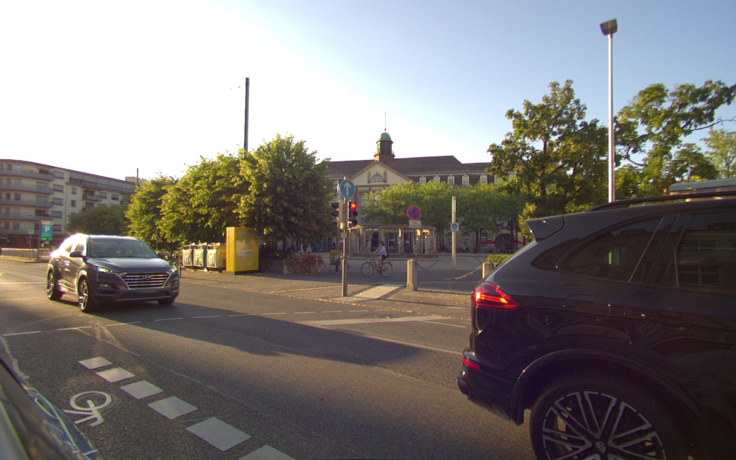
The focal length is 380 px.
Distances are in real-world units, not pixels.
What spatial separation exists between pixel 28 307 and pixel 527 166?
16683mm

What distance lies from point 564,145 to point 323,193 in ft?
38.4

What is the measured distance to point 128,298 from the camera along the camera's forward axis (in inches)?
331

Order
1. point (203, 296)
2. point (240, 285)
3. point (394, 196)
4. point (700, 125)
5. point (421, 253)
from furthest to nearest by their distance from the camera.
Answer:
1. point (394, 196)
2. point (421, 253)
3. point (700, 125)
4. point (240, 285)
5. point (203, 296)

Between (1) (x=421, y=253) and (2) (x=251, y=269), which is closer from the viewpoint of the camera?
(2) (x=251, y=269)

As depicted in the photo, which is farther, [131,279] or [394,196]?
[394,196]

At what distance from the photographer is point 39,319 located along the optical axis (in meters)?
7.45

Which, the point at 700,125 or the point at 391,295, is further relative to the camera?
the point at 700,125

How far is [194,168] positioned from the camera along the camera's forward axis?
26980 mm

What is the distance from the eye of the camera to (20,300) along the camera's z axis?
32.5 feet

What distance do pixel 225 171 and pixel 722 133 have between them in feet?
105

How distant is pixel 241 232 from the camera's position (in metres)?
20.3

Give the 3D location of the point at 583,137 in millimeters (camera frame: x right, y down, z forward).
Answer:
(7996, -3200, 13824)

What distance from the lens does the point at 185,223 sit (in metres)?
24.7

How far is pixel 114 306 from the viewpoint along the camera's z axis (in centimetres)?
895

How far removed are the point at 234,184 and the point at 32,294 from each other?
11.2 m

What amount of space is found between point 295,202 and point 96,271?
12.4 m

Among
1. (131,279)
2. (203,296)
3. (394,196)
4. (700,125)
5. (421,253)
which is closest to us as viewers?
(131,279)

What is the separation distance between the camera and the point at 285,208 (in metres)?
19.5

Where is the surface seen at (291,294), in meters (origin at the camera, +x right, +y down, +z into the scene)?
(-2.46, 2.21, 13.25)

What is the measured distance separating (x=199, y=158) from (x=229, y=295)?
16607 mm

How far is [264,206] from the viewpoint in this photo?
19.4 metres

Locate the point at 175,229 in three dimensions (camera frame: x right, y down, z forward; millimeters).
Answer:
(-13416, 14, 27469)
